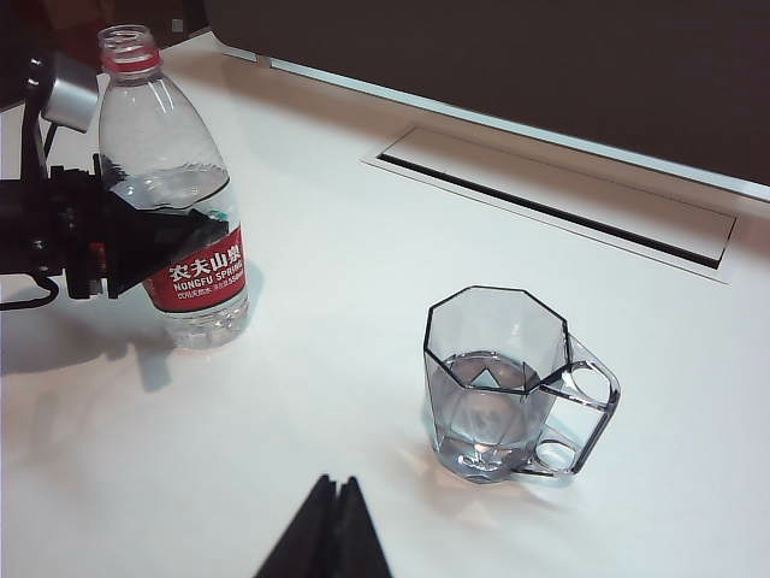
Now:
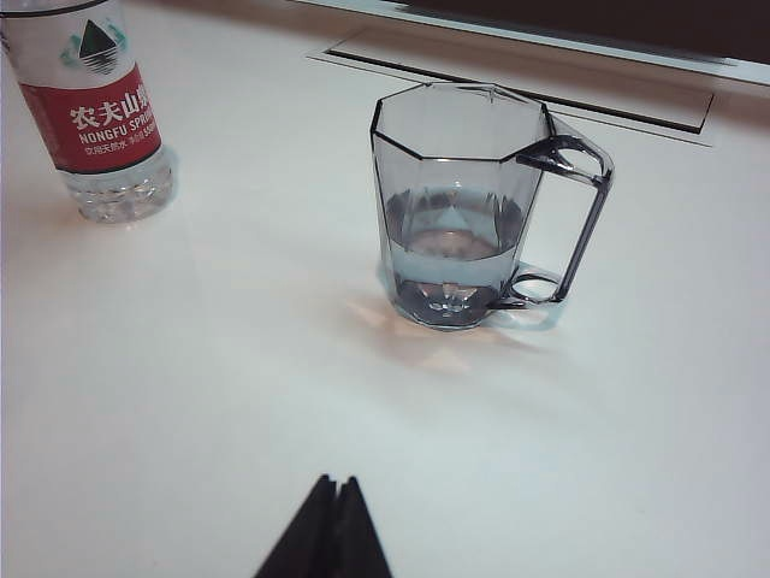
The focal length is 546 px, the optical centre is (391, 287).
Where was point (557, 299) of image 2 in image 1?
[574, 470]
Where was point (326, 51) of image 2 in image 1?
[379, 155]
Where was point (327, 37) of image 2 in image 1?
[380, 137]
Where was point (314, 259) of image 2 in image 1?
[369, 399]
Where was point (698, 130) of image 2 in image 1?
[716, 264]
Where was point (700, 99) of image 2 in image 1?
[721, 225]
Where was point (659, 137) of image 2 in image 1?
[677, 270]
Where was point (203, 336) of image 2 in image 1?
[281, 477]
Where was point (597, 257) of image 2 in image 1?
hidden
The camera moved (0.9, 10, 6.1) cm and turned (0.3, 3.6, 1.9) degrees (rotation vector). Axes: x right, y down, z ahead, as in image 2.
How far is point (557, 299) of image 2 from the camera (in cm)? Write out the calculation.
In image 1: (574, 470)
Lens distortion: small
Without the rotation = (574, 470) rotated by (-0.3, -3.6, -1.9) degrees = (543, 464)
Parallax in y = 464 - 299 = 165 px
Pixels from centre = 464 - 287 = 177 px
Depth = (focal length * move down - pixels from centre * move ahead) / parallax = (546 * 10 - 177 * 6.1) / 165 = (5460 - 1079.7) / 165 = 4380.3 / 165 = 26.5 cm
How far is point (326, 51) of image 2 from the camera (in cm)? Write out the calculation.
In image 1: (379, 155)
Lens distortion: small
Without the rotation = (379, 155) rotated by (-0.3, -3.6, -1.9) degrees = (340, 159)
Parallax in y = 159 - 51 = 108 px
Pixels from centre = 159 - 287 = -128 px
Depth = (focal length * move down - pixels from centre * move ahead) / parallax = (546 * 10 - (-128) * 6.1) / 108 = (5460 - (-780.8)) / 108 = 6240.8 / 108 = 57.8 cm
